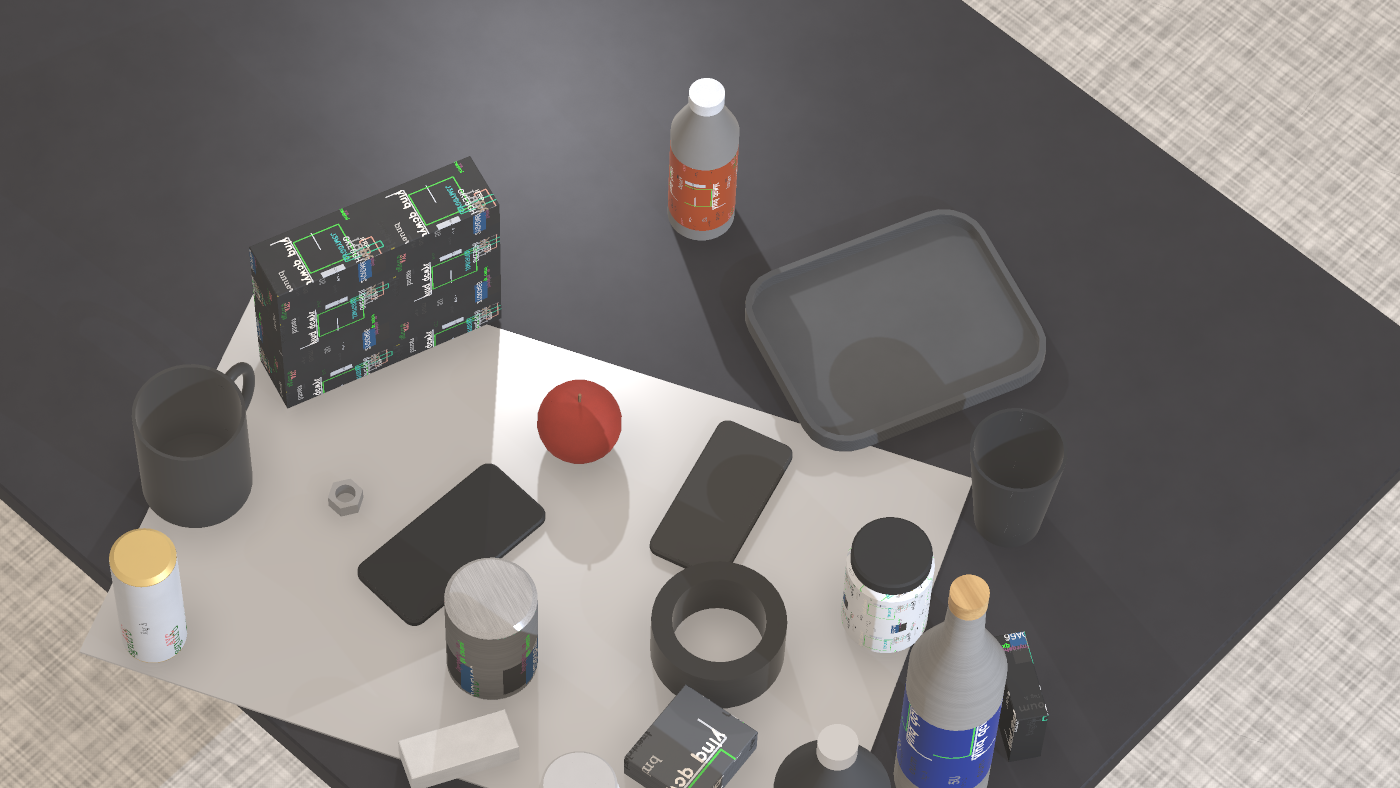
> the jar at pixel (887, 585), width
Options: 0.07 m | 0.02 m | 0.01 m | 0.04 m
0.07 m
> How much is the width of the phone at pixel (721, 497)?
Options: 0.11 m | 0.07 m
0.07 m
